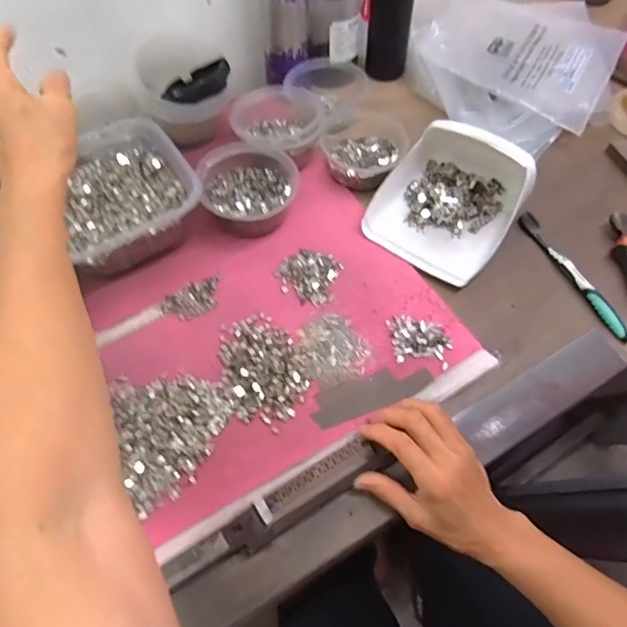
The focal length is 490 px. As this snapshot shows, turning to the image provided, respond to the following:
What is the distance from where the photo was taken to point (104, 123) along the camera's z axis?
2.191 feet

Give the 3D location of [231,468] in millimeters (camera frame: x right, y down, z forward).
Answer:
(-72, 137, 456)

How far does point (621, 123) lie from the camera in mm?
681

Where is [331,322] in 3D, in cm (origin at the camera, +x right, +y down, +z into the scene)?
(2.0, 0.9, 52.2)

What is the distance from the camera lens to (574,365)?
1.635ft

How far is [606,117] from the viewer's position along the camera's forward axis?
68.5 cm

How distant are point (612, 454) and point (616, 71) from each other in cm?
83.5

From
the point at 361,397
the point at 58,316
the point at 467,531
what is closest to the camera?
the point at 58,316

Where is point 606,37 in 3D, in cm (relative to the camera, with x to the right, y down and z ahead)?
(45.0, -42.4, 70.8)

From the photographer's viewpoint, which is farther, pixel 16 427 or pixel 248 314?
pixel 248 314

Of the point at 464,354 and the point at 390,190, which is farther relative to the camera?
the point at 390,190

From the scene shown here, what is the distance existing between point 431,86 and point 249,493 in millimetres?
601

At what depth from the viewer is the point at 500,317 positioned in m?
0.537

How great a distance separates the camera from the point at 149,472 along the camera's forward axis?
44.5cm

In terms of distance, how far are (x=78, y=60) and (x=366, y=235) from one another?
1.375ft

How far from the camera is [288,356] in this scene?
501 millimetres

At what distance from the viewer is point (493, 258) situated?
0.572m

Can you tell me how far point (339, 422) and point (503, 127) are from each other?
489mm

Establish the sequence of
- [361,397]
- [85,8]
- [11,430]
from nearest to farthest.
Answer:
1. [11,430]
2. [361,397]
3. [85,8]

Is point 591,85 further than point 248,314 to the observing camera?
Yes

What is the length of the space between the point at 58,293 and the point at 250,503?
0.237 meters

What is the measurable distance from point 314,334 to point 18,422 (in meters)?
0.297

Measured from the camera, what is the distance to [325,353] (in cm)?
50.6
